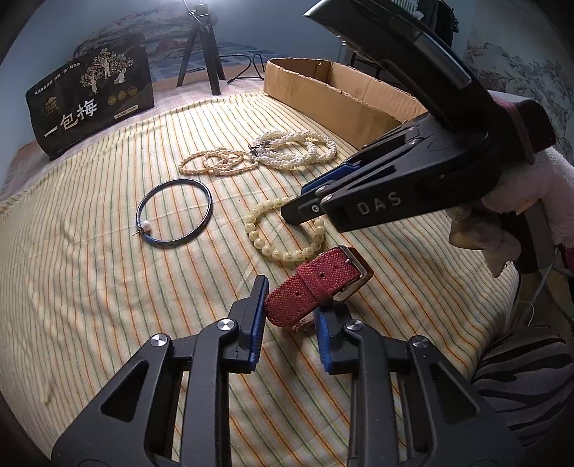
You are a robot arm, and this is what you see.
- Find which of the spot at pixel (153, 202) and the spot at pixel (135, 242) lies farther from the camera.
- The spot at pixel (153, 202)
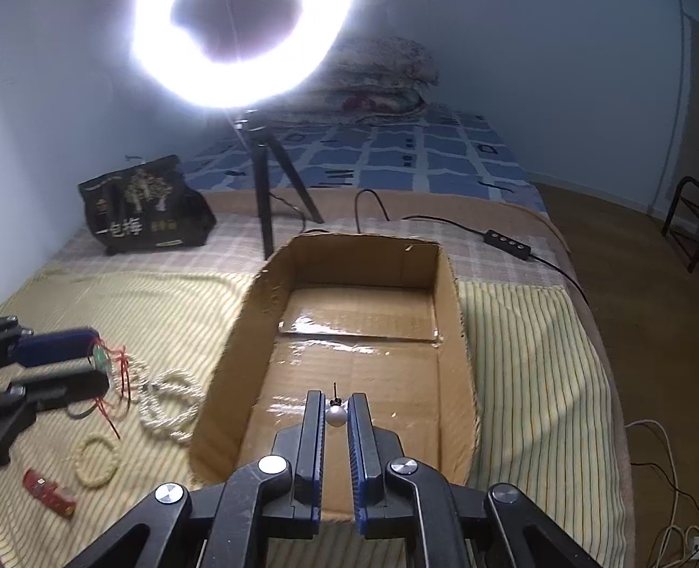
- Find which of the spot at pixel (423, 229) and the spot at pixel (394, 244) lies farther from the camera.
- The spot at pixel (423, 229)
